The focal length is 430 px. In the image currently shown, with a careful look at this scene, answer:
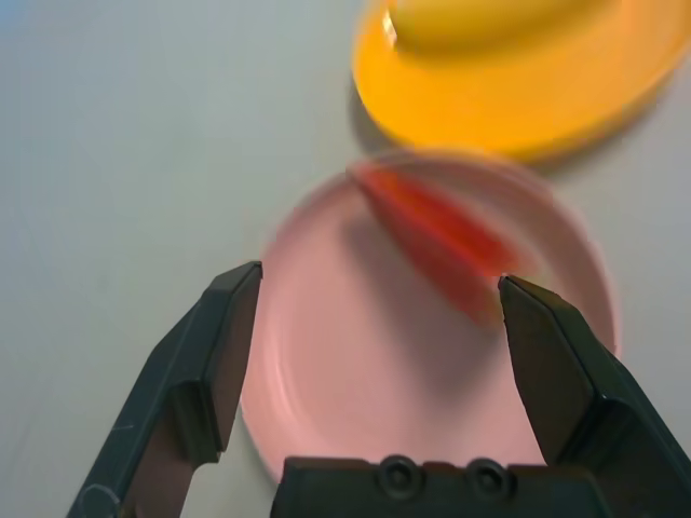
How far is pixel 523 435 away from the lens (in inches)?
7.48

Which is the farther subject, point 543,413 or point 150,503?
point 543,413

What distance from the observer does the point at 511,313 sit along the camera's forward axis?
0.117 metres

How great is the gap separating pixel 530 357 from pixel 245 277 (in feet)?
0.244

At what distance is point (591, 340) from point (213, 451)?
0.084 m

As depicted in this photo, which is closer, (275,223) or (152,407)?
(152,407)

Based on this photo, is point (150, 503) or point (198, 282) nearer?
point (150, 503)

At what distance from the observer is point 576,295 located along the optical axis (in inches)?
8.05

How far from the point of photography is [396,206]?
23.3 centimetres

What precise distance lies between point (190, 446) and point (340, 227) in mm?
198

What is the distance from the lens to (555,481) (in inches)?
2.38

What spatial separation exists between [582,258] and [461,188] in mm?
74

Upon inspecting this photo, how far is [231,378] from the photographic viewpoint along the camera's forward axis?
96 millimetres

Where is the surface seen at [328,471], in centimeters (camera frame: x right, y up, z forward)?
(-0.2, -3.1, 6.2)

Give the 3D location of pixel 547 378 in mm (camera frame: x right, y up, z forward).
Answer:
(46, -26, 96)

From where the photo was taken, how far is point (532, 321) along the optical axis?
0.344ft

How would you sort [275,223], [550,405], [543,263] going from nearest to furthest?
[550,405] < [543,263] < [275,223]

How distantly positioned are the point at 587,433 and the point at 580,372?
12 mm

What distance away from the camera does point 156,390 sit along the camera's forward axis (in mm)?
77

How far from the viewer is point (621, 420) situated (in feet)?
0.253

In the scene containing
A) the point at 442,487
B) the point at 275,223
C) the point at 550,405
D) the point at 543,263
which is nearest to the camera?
the point at 442,487

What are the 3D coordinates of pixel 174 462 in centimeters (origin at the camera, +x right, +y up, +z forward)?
(-3.2, -3.8, 7.9)

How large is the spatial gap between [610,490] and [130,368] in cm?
31.8
